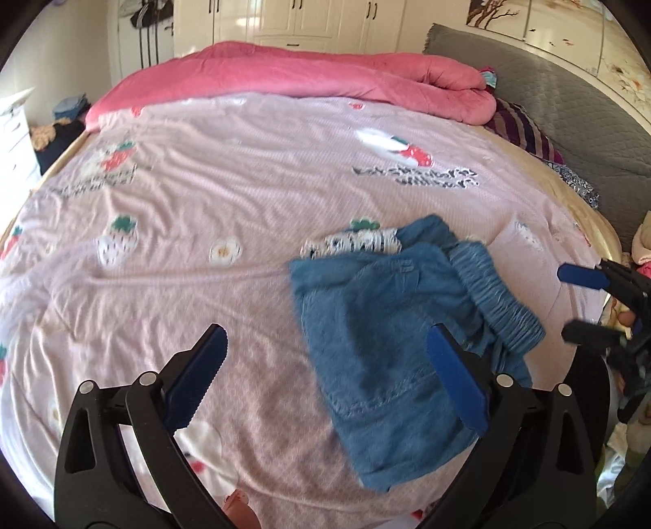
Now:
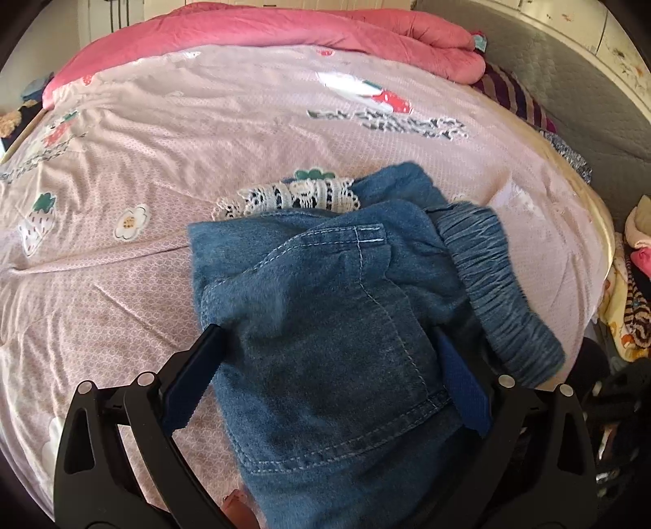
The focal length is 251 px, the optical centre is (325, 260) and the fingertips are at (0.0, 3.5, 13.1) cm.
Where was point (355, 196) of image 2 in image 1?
[399, 241]
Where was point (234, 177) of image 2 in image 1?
[306, 223]
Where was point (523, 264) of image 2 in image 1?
[522, 286]
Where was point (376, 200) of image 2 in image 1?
[411, 242]
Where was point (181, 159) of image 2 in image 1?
[259, 204]
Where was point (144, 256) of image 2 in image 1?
[245, 278]
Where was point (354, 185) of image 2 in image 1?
[397, 234]
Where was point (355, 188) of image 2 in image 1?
[398, 235]
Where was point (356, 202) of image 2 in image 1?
[399, 246]
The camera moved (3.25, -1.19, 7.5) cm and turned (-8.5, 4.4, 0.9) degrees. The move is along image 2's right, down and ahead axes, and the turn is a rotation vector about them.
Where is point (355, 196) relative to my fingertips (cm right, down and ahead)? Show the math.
Same point in image 1: (399, 241)
Lens distortion: too large to triangulate
Depth ≈ 14.8 cm
Right of the camera = (x - centre x) × depth / focal length = (355 - 325) × 14.8 / 251 = 1.8 cm
Down from the camera = (y - centre y) × depth / focal length = (196 - 260) × 14.8 / 251 = -3.8 cm
From the fingertips = (right, down, depth) - fingertips = (1.8, -3.8, 14.8) - (0.0, 3.5, 13.1) = (1.8, -7.3, 1.7) cm
Would the fingertips close on that exact spot? no
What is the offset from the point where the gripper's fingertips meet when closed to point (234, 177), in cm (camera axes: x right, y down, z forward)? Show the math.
Same point in image 1: (306, 223)
Lens distortion: too large to triangulate
Depth ≈ 19.1 cm
Right of the camera ≈ -7.5 cm
Down from the camera ≈ -6.8 cm
From the fingertips = (right, down, depth) - fingertips = (-7.5, -6.8, 19.1) - (0.0, 3.5, 13.1) = (-7.5, -10.3, 6.0) cm
Would the fingertips close on that exact spot? no
